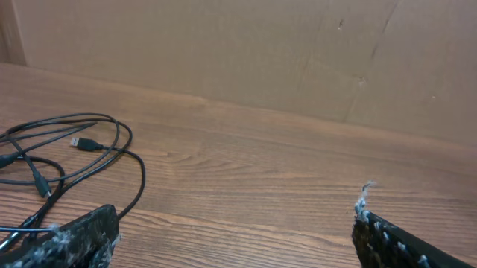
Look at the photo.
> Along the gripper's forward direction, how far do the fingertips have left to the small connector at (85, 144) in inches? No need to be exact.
Approx. 10 inches
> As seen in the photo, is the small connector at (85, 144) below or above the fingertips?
Above
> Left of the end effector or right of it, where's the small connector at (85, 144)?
Left
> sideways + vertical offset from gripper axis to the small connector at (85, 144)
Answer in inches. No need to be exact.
9 inches left, 4 inches down
